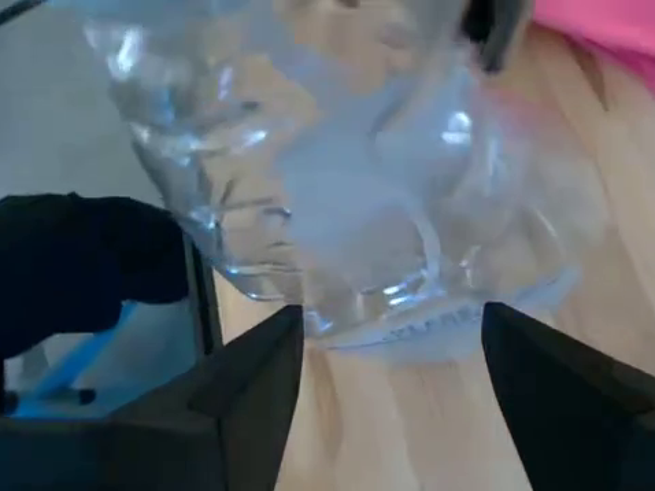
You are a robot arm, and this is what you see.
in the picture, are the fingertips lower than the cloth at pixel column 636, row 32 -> yes
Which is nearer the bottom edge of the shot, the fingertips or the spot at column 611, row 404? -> the spot at column 611, row 404
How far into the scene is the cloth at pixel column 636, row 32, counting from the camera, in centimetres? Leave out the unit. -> 22.3
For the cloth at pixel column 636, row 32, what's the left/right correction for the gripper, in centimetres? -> right 13.0
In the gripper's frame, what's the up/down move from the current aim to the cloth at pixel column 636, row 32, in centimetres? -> up 8.0
